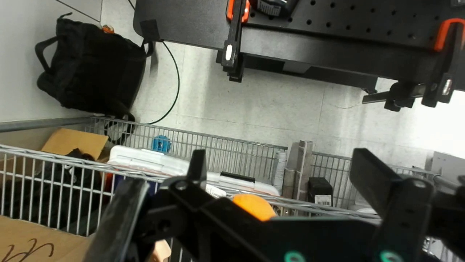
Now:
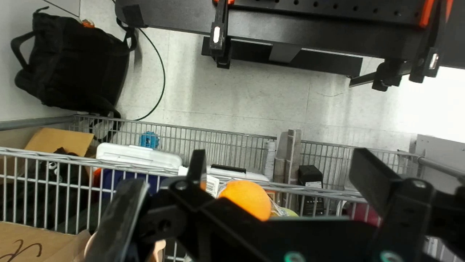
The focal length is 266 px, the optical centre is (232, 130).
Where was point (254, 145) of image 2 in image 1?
[264, 154]
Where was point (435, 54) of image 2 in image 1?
[449, 80]
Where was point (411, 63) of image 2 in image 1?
[424, 86]
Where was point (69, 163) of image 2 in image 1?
[84, 168]
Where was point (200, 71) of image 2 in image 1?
[214, 78]
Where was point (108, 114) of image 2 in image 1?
[122, 117]
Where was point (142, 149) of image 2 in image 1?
[154, 153]
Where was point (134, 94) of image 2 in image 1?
[149, 98]
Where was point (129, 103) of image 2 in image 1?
[144, 107]
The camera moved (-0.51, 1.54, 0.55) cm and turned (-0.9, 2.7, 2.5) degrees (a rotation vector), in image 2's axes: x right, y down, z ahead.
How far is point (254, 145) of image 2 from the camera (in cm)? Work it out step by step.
Same point in image 1: (264, 154)
Lens distortion: small
Corrected for the turn = (264, 154) rotated by (0.9, -2.7, -2.5) degrees = (252, 149)
Disparity in y = 149 − 145 = 4 px, too small to triangulate
Depth by eye ≈ 109.3 cm
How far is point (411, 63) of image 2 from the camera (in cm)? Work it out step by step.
Same point in image 1: (424, 86)
Lens distortion: small
Corrected for the turn = (424, 86) rotated by (0.9, -2.7, -2.5) degrees = (404, 75)
Disparity in y = 75 − 63 = 12 px
Pixels from centre = 75 − 130 = -55 px
Depth = (focal length × move down − pixels from centre × move ahead) ÷ disparity = (266 × 1.54 − (-55) × 0.55) ÷ 12 = (409.64 − (-30.25)) ÷ 12 = 439.89 ÷ 12 = 36.7 cm
